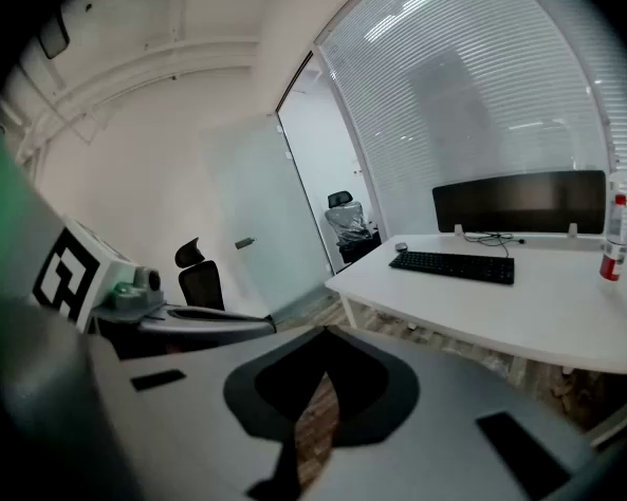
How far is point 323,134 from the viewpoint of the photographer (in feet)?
6.603

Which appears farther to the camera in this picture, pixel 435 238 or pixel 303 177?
pixel 303 177

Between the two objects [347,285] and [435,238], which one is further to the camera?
[435,238]

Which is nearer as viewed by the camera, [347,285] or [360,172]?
[347,285]

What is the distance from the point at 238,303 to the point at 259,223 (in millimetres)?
903

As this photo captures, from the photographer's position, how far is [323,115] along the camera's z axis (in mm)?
1900

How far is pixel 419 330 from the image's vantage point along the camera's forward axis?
3.356 ft

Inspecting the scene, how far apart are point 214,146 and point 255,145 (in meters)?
0.447

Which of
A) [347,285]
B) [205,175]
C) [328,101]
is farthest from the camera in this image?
[328,101]

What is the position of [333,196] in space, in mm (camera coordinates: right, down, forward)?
(258, -712, 2006)

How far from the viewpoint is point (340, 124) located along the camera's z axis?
210.0 centimetres

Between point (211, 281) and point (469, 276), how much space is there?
129.5cm

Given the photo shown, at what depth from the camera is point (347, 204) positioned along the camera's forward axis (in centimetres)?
203.5

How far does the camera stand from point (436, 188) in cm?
61.5

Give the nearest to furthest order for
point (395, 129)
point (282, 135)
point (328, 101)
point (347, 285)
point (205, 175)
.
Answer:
point (347, 285), point (395, 129), point (205, 175), point (282, 135), point (328, 101)

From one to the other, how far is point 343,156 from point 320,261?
5.342 ft

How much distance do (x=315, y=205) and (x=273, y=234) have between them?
2.383ft

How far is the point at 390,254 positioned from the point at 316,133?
2.125m

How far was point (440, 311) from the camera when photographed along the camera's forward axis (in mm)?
311

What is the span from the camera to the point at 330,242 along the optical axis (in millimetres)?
2032

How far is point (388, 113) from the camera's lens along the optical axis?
0.670 meters

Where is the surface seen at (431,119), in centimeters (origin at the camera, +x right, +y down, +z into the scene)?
(55.1, -62.2, 51.2)

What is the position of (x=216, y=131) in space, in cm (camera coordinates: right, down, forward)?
(-107.6, -128.8, 136.3)
